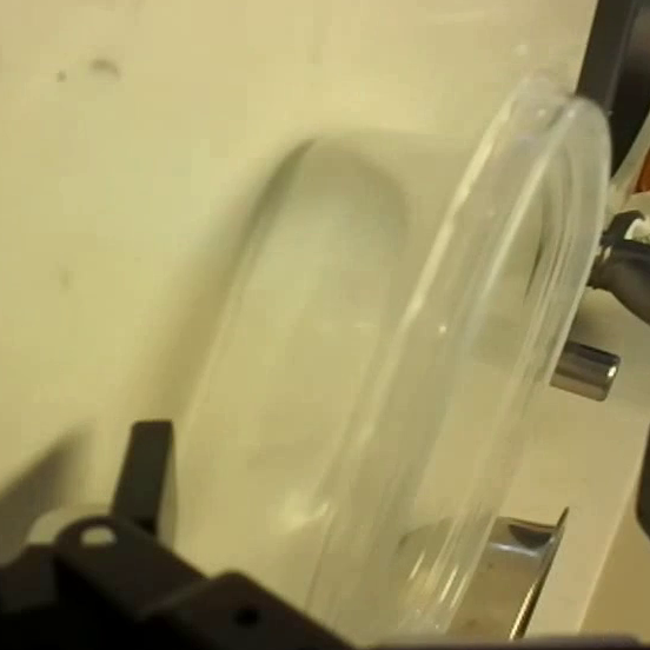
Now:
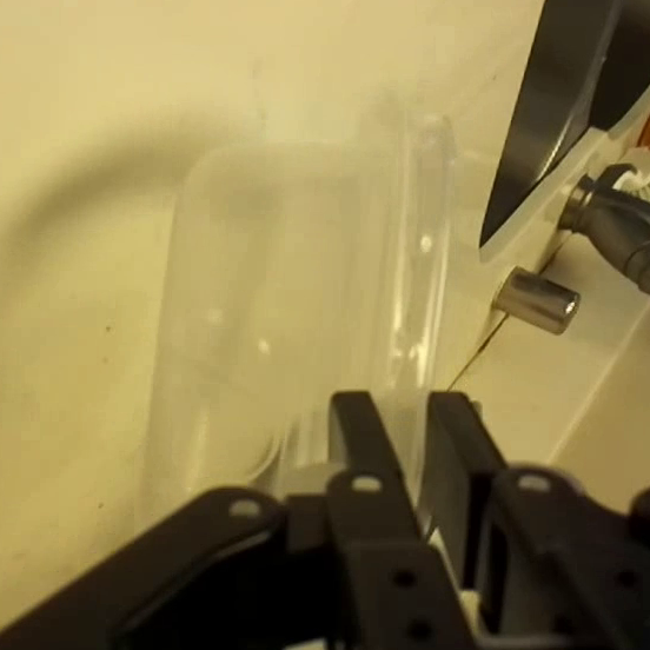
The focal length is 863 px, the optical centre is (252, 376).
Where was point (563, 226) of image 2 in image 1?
[587, 286]
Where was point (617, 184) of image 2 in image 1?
[628, 233]
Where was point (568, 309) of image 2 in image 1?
[609, 373]
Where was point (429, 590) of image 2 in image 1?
on the gripper
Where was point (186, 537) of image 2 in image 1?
on the gripper
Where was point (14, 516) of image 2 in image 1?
out of view
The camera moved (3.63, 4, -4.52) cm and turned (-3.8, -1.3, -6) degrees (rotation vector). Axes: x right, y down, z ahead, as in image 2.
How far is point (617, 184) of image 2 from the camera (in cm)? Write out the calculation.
In image 1: (628, 233)
Lens distortion: small
Without the rotation = (628, 233) rotated by (3.8, 1.3, 6) degrees = (672, 214)
Parallax in x = 672 - 617 = 55 px
Pixels from centre = 672 - 252 = 420 px
Depth = (focal length × move right - pixels from centre × move ahead) / parallax = (863 × 3.63 - 420 × (-4.52)) / 55 = (3132.69 - (-1898.4)) / 55 = 5031.09 / 55 = 91.5 cm
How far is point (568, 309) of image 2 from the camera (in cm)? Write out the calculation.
In image 1: (609, 373)
Lens distortion: small
Without the rotation = (609, 373) rotated by (3.8, 1.3, 6) degrees = (634, 354)
Parallax in x = 634 - 568 = 66 px
Pixels from centre = 634 - 252 = 382 px
Depth = (focal length × move right - pixels from centre × move ahead) / parallax = (863 × 3.63 - 382 × (-4.52)) / 66 = (3132.69 - (-1726.64)) / 66 = 4859.33 / 66 = 73.6 cm
